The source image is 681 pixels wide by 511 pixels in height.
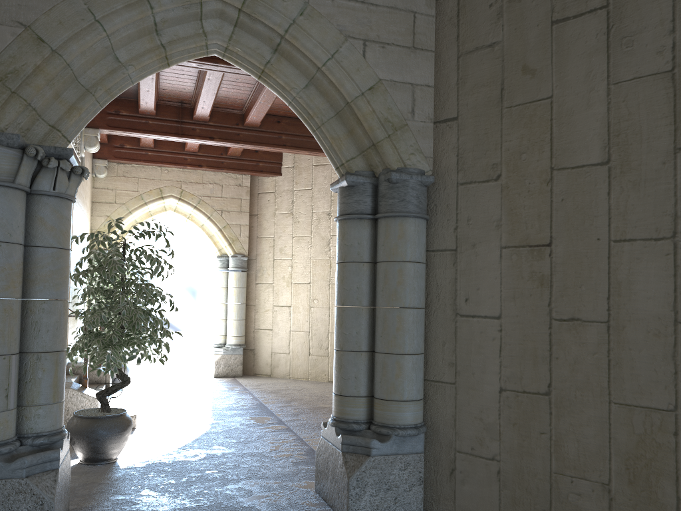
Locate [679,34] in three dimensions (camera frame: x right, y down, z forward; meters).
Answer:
(1.35, -0.99, 2.35)

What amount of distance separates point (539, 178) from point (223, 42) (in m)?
1.66

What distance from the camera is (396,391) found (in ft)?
9.64

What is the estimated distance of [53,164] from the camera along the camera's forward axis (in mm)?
2567

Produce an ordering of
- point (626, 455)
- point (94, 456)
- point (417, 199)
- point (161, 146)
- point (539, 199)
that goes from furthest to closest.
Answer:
point (161, 146) → point (94, 456) → point (417, 199) → point (539, 199) → point (626, 455)

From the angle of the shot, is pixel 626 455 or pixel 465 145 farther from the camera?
pixel 465 145

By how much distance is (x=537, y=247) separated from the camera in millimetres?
2717

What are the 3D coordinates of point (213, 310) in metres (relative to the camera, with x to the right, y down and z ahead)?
(-2.20, 0.48, 10.22)

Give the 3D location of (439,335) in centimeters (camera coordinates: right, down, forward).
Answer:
(51, 27, 306)

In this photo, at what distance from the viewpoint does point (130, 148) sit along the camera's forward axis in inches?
314

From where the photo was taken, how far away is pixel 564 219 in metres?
2.63

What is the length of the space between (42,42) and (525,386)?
8.55ft

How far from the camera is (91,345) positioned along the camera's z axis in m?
3.86

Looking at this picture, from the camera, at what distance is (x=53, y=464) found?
2523mm

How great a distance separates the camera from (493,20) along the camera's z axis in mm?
2925

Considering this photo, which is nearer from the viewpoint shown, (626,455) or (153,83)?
(626,455)

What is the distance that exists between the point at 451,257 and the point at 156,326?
6.83ft

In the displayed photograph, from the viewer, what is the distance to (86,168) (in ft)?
8.98

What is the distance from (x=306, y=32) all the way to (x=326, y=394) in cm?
484

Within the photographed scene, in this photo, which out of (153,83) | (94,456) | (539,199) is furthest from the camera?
(153,83)

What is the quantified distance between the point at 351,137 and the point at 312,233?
17.4 ft

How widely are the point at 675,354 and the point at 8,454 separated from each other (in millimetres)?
2724

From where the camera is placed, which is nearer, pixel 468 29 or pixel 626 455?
pixel 626 455
